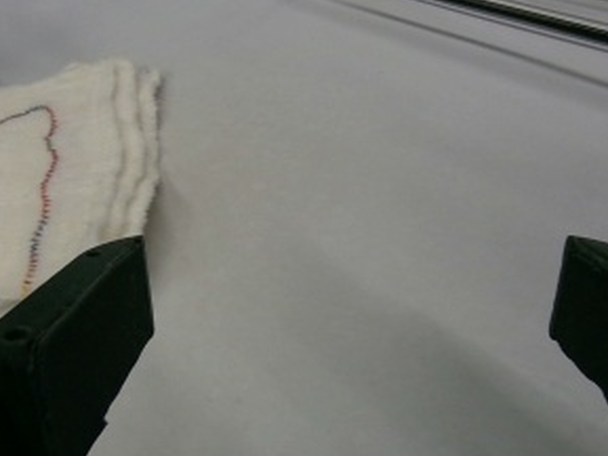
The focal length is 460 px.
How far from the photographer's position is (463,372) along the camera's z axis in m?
0.13

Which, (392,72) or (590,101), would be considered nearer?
(590,101)

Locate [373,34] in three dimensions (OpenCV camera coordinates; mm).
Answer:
(36, -100, 234)

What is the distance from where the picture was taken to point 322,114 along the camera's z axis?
20.6cm

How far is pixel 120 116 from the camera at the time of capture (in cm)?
21.5

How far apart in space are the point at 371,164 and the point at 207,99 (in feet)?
0.31

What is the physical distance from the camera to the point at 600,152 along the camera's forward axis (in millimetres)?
166

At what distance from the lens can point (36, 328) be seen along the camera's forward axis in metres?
0.06

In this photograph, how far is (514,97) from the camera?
190 millimetres

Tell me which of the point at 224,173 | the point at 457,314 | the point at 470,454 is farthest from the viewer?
the point at 224,173

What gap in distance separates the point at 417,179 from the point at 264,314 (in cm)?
7.7

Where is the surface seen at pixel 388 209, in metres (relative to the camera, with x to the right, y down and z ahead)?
(0.031, -0.007, 0.170)

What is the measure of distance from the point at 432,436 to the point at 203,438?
2.59 inches

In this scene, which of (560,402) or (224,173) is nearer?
(560,402)

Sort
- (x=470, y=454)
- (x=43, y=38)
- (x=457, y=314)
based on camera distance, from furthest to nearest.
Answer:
1. (x=43, y=38)
2. (x=457, y=314)
3. (x=470, y=454)

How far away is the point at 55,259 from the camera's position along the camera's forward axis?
0.17m

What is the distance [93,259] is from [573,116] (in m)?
0.18

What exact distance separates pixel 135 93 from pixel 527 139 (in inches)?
7.16

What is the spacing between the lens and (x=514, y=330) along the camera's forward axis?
0.14 metres

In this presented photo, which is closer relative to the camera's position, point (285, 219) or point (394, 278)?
point (394, 278)

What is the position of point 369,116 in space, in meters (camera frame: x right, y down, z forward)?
(0.029, -0.049, 0.200)

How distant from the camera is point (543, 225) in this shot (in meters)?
0.15

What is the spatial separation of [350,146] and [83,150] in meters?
0.12
